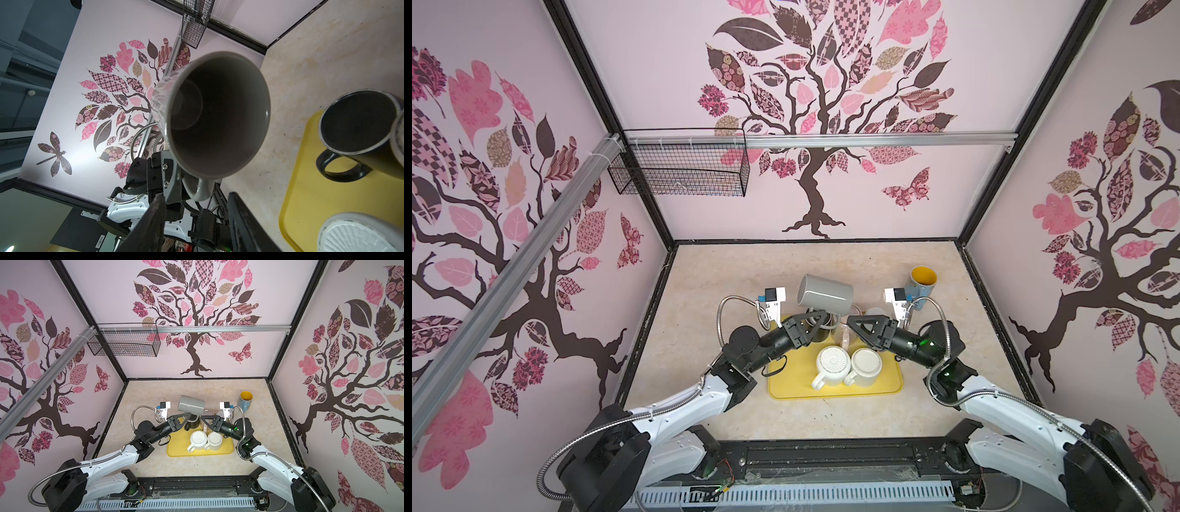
The forward offset of the black mug near (x=358, y=122) from the gripper's fingertips along the tool axis is 8.4 cm.
Aligning the claw with the black mug near (x=358, y=122) in the gripper's own frame takes 19.4 cm right and 1.0 cm up.
